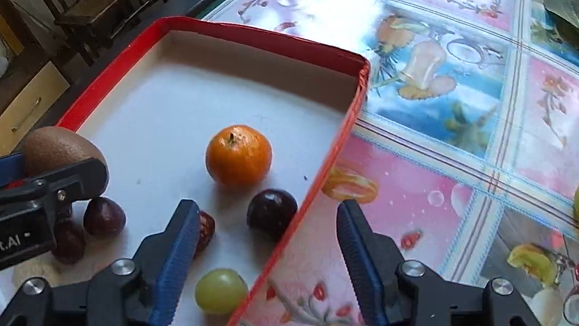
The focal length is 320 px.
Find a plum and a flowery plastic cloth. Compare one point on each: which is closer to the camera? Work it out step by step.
Plum: at (271, 215), depth ≈ 14.8 cm
Flowery plastic cloth: at (451, 46), depth ≈ 21.9 cm
Compare the depths: 14.8 < 21.9
Closer: plum
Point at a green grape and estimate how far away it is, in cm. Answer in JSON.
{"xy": [220, 291], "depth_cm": 13.0}
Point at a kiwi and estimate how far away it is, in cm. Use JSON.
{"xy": [62, 149], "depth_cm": 14.9}
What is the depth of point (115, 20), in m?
1.169
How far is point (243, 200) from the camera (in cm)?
17.8
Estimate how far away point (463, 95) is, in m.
0.189
